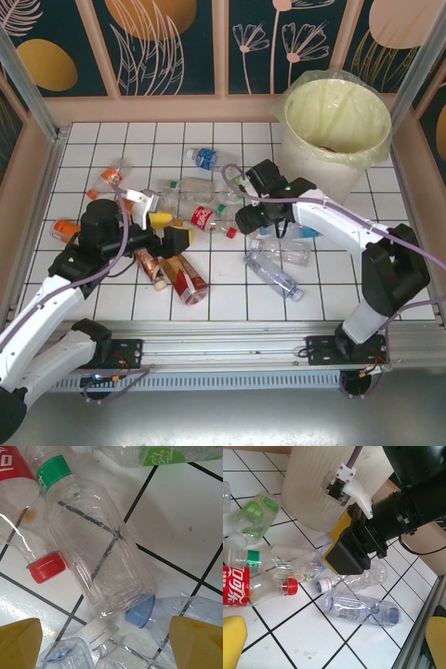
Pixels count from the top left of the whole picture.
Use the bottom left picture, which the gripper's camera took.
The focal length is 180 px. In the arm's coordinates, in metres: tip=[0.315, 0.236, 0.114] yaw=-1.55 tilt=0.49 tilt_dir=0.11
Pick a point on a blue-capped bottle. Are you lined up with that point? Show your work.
Blue-capped bottle: pixel (140, 615)
Going straight down, the gripper lands at: (109, 593)
Offset right in the image ≈ 0.027 m
Offset up in the image ≈ -0.011 m
Image right, in the arm's axes = (cos(yaw), sin(yaw)) = (cos(-1.55), sin(-1.55)) = (0.021, -1.000)
Image up, in the arm's axes = (-sin(yaw), cos(yaw)) = (1.000, 0.021)
Move = offset right * image right + offset up * image up = 0.027 * (0.021, -1.000) + (-0.011) * (1.000, 0.021) = (-0.010, -0.027) m
Goal = tip + move = (0.315, 0.236) + (-0.010, -0.027) = (0.305, 0.209) m
Distance to move = sqrt((-0.010)^2 + (-0.027)^2) = 0.029 m
Lined up (within 0.02 m)? 0.029 >= 0.02, so no
